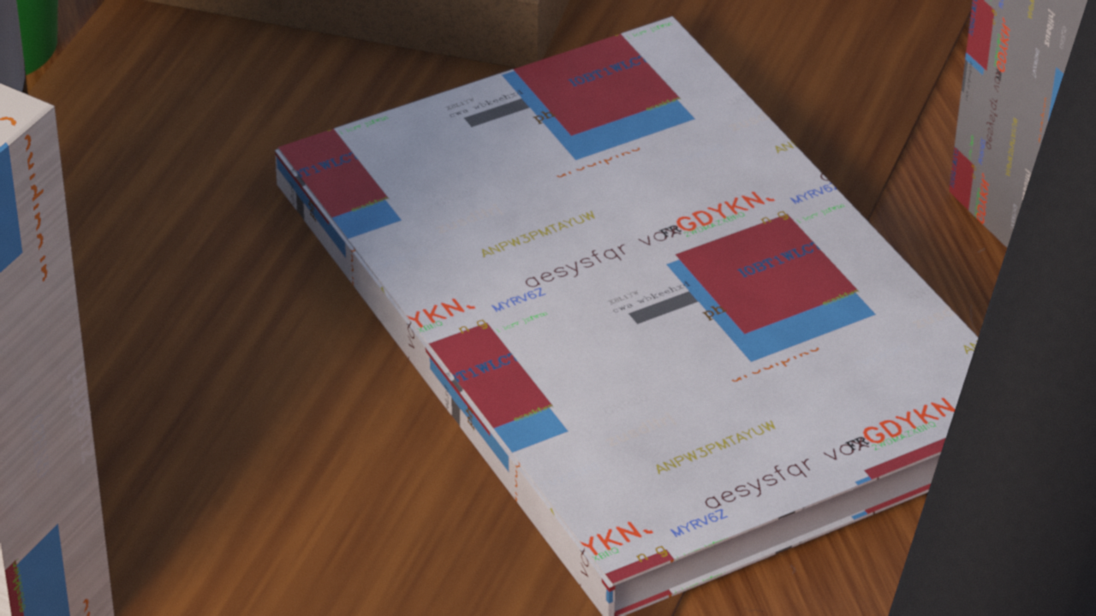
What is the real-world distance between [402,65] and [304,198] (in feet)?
0.299

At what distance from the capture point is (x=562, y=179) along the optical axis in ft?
3.514

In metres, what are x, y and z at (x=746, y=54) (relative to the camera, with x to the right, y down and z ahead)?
(0.071, -0.090, 1.148)

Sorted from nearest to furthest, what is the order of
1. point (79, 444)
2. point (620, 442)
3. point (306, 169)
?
1. point (79, 444)
2. point (620, 442)
3. point (306, 169)

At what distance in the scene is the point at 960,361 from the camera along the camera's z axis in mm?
1008

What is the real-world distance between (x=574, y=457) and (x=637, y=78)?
0.612 ft

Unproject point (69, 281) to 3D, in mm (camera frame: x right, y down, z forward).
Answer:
(-126, -7, 852)

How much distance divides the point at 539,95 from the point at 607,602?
0.228 m

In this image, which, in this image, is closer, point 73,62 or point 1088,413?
point 1088,413

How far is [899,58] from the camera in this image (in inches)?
45.17

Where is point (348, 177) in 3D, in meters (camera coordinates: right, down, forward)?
(-0.066, -0.043, 1.070)

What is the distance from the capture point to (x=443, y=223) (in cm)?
105.4

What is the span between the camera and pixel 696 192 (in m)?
1.067

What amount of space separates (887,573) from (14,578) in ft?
0.857

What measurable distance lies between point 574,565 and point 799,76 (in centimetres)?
25.5

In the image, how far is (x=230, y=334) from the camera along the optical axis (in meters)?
1.037

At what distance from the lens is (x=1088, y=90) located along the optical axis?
1.934 ft

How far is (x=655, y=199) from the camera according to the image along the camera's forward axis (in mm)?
1064

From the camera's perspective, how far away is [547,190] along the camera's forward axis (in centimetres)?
106.7

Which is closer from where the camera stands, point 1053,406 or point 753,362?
point 1053,406

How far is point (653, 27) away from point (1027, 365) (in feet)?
1.731

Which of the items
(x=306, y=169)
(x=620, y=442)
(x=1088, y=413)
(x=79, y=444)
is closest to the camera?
(x=1088, y=413)
